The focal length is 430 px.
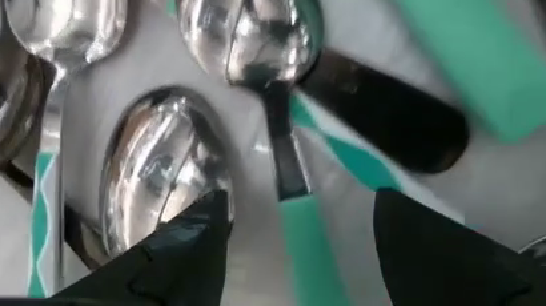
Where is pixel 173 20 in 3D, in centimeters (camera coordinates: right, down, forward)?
(-3.0, -4.1, 13.0)

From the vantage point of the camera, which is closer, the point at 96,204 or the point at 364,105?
the point at 364,105

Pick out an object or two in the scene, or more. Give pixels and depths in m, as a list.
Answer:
- teal-handled spoon (312, 260): 0.111 m
- silver bowl (165, 165): 0.118 m

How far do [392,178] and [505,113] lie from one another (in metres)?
0.030

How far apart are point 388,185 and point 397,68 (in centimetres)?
3.0

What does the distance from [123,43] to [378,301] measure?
0.350 ft

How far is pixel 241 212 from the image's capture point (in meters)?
0.122

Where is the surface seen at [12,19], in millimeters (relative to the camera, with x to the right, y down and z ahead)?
(-80, -41, 127)

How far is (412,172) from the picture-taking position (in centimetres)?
10.9

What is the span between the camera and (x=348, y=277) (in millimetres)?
114

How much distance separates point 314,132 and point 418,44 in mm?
34

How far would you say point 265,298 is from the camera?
0.409 feet

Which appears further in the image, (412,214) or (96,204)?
(96,204)

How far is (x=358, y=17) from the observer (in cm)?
11.7

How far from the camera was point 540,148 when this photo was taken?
10.9cm

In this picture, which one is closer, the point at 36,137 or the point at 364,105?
the point at 364,105

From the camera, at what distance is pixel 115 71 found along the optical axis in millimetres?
134

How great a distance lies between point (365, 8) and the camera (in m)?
0.117
